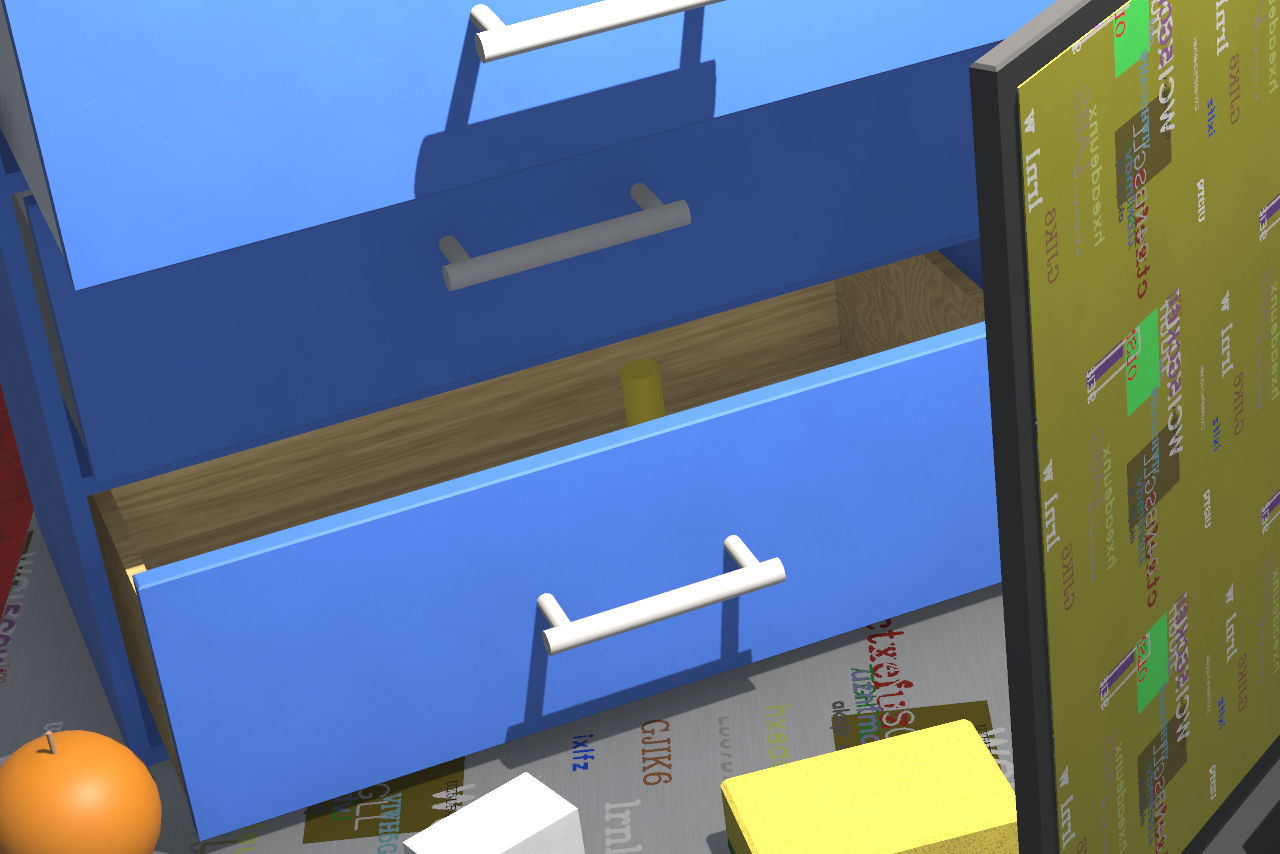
Question: Depth check: which is nearer the camera, pixel (149, 845) or pixel (733, 388)? Answer in a sentence.
Answer: Pixel (149, 845) is closer to the camera.

Question: Depth estimate for pixel (731, 460), please. Tell me briefly.
Answer: Depth: 124 centimeters.

Question: Camera distance of pixel (648, 156)? Tell me briefly.
Answer: Around 124 centimeters.

Question: Compared with pixel (101, 741), is pixel (91, 158) closer to the camera? True or false?
Answer: true

Question: Range to pixel (19, 166)? Answer in a sentence.
Answer: It's about 115 centimeters away.

Question: Distance of pixel (149, 845) relative to pixel (733, 388)? Tell me briefly.
Answer: About 44 centimeters, straight-line.

